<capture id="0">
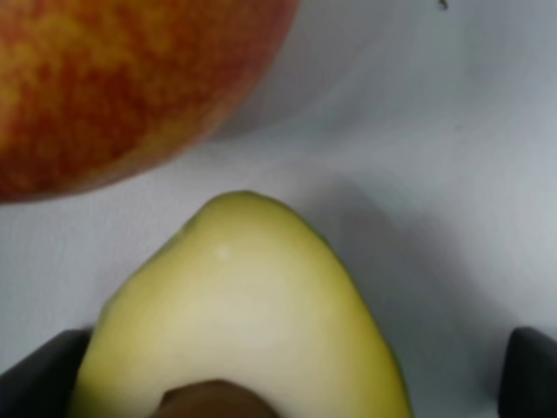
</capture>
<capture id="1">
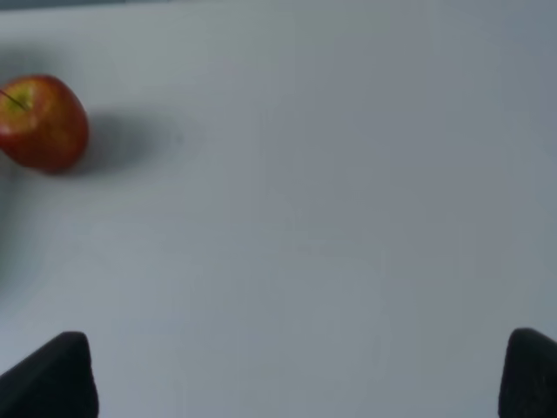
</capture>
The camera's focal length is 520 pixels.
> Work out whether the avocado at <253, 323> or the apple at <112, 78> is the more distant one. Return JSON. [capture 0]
{"answer": "avocado"}
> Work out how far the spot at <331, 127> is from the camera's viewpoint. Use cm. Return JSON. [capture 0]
{"answer_cm": 12.0}
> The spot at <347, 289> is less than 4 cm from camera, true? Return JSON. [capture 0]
{"answer": false}
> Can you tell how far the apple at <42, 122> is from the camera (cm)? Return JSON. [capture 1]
{"answer_cm": 44.9}
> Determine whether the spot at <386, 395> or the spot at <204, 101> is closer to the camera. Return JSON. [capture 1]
{"answer": "spot at <386, 395>"}
